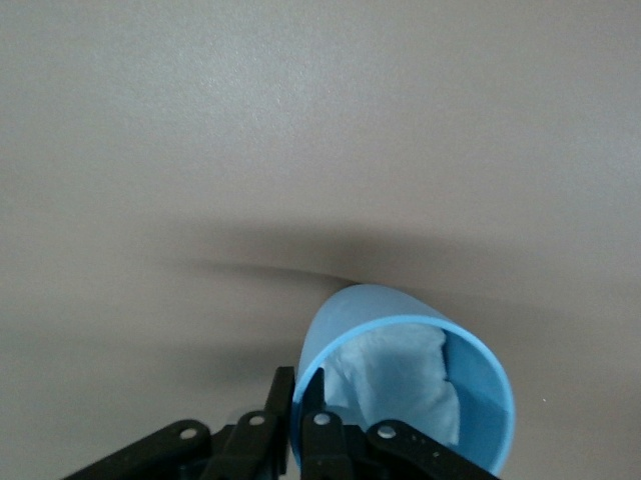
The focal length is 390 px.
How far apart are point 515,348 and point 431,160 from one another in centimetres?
13.6

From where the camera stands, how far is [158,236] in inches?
8.74

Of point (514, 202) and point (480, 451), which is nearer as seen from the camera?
point (480, 451)

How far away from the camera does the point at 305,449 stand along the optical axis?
9.8 cm

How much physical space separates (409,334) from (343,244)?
0.212 feet

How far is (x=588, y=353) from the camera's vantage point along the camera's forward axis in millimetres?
255

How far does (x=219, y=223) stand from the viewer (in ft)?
0.73

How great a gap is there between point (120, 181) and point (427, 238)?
0.18 meters

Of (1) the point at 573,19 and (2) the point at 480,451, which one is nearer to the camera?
(2) the point at 480,451

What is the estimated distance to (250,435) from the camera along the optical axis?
0.11 m

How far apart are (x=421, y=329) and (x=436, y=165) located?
9.3cm

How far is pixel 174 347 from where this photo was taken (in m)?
0.24

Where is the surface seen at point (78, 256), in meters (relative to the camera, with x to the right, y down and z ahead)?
(-0.141, 0.007, 0.222)

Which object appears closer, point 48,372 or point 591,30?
point 591,30

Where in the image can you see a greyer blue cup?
(371, 304)

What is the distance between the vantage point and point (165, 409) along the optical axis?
0.25 meters

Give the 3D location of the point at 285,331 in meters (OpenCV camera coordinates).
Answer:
(-0.023, 0.054, 0.240)

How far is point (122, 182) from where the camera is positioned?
8.43 inches
